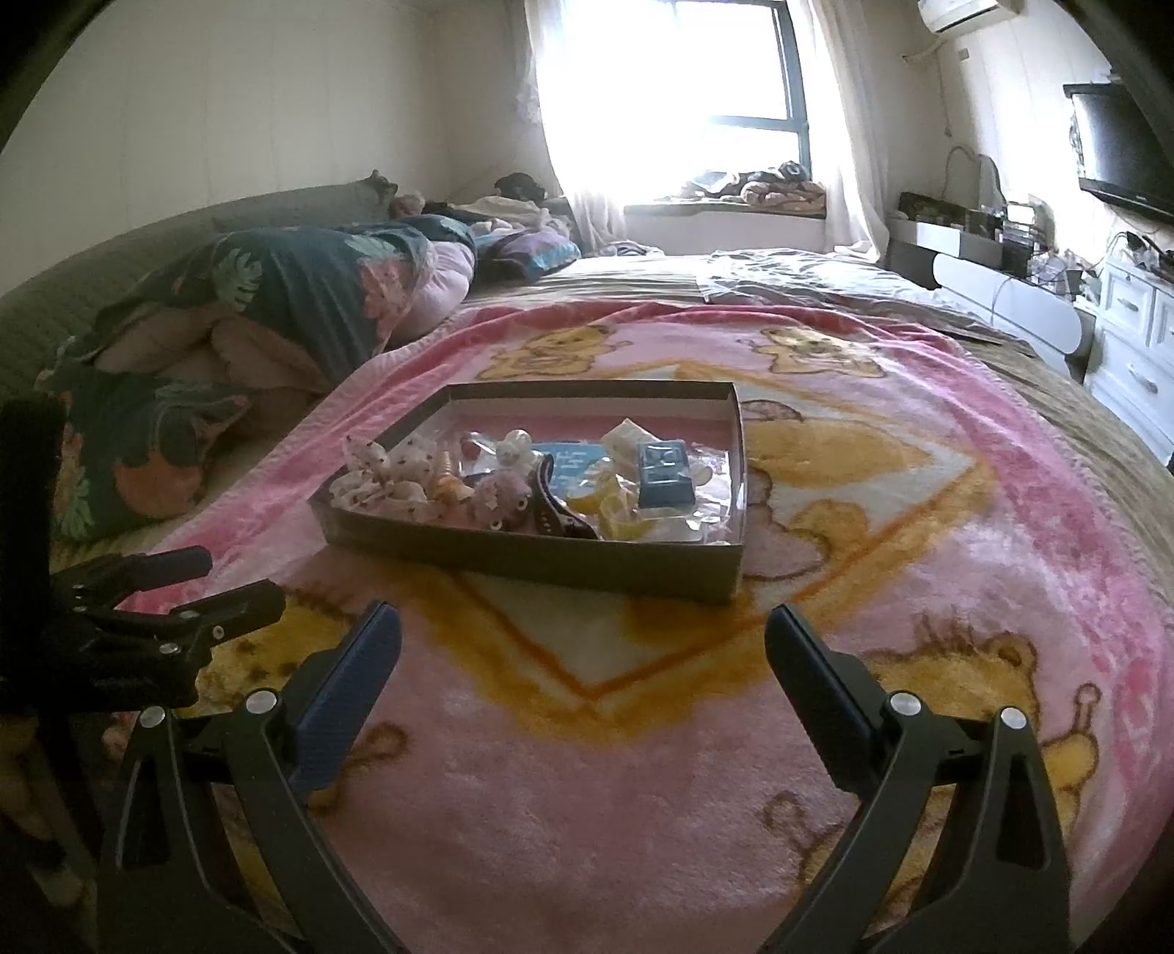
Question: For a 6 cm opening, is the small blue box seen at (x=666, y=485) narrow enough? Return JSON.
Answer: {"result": true}

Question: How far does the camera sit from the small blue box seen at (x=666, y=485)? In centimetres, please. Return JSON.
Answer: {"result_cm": 23.8}

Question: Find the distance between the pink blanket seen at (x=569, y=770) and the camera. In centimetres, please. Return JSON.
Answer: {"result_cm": 15.7}

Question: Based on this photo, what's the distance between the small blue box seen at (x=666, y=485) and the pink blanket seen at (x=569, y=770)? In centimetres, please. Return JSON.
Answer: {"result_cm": 15.0}

